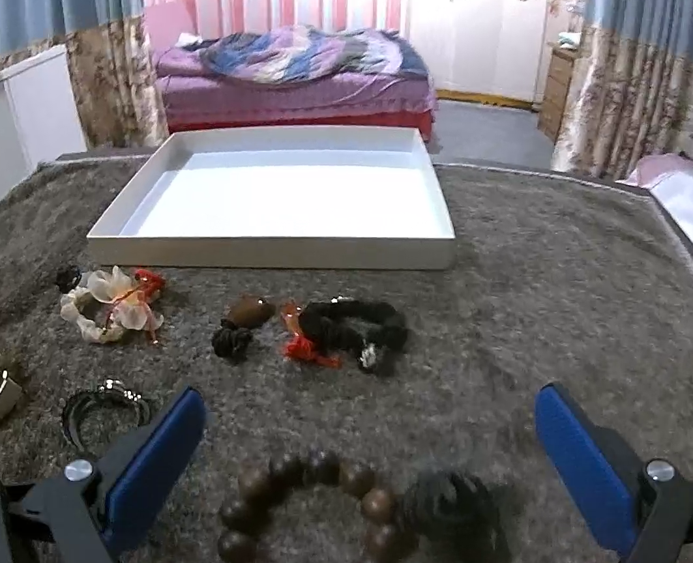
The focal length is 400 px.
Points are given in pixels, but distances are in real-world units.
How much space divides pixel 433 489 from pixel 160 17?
4021 mm

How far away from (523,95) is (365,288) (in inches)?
146.16

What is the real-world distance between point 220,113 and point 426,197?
210.5cm

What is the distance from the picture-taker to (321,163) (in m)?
0.48

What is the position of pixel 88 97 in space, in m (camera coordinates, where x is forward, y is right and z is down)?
(1.269, -1.070, -0.736)

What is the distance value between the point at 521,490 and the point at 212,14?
4.47 m

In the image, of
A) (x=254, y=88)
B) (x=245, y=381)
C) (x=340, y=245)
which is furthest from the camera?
(x=254, y=88)

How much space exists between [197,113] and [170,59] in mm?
600

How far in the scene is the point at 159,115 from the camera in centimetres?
148.5

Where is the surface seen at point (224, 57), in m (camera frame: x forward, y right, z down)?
(2.067, -0.750, -1.336)

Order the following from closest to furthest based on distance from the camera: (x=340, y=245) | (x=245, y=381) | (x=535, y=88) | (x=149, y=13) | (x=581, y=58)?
1. (x=245, y=381)
2. (x=340, y=245)
3. (x=581, y=58)
4. (x=149, y=13)
5. (x=535, y=88)

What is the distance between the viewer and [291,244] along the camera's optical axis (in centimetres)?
31.7

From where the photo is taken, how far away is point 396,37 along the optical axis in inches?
112.80

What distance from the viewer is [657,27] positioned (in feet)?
3.23

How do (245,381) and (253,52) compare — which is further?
(253,52)

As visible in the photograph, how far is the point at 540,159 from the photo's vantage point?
237.5 centimetres

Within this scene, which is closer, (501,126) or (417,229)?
(417,229)

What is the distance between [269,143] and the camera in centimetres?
50.1

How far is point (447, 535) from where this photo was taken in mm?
176

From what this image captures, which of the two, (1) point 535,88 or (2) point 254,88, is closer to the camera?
(2) point 254,88

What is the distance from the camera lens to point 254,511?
0.18 metres

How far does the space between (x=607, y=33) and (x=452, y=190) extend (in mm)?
1368

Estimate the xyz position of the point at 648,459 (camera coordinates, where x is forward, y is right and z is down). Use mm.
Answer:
(191, 198, 121)
